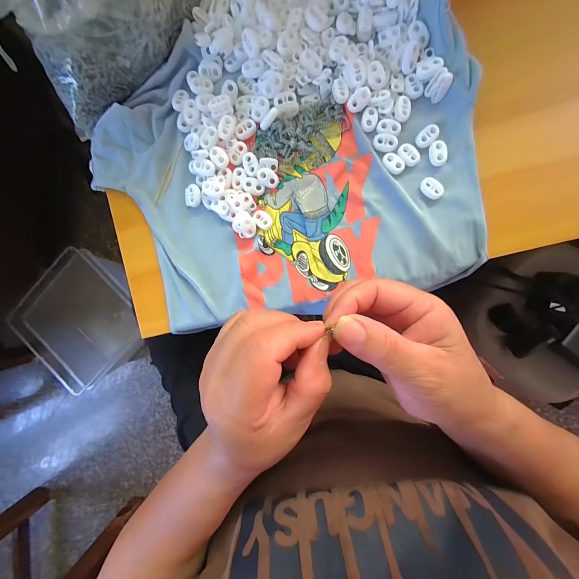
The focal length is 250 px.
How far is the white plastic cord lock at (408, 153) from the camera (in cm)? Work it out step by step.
Edges: (401, 144), (416, 164)
True size ≈ 2.3 cm
Size in pixels = sqrt((416 - 401)^2 + (164 - 144)^2) = 25 px
Distance from the camera = focal length * true size / size in pixels = 250 * 2.3 / 25 = 23.0 cm
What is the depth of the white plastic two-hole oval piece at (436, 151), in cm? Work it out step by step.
Edges: (438, 140), (438, 166)
True size ≈ 2.5 cm
Size in pixels = 166 - 140 = 26 px
Distance from the camera = focal length * true size / size in pixels = 250 * 2.5 / 26 = 24.0 cm
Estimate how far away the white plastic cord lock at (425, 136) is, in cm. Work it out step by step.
Edges: (416, 146), (438, 126)
True size ≈ 2.7 cm
Size in pixels = sqrt((438 - 416)^2 + (146 - 126)^2) = 30 px
Distance from the camera = focal length * true size / size in pixels = 250 * 2.7 / 30 = 22.5 cm
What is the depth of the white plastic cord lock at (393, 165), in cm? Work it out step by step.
Edges: (386, 153), (401, 173)
True size ≈ 2.4 cm
Size in pixels = sqrt((401 - 386)^2 + (173 - 153)^2) = 25 px
Distance from the camera = focal length * true size / size in pixels = 250 * 2.4 / 25 = 24.0 cm
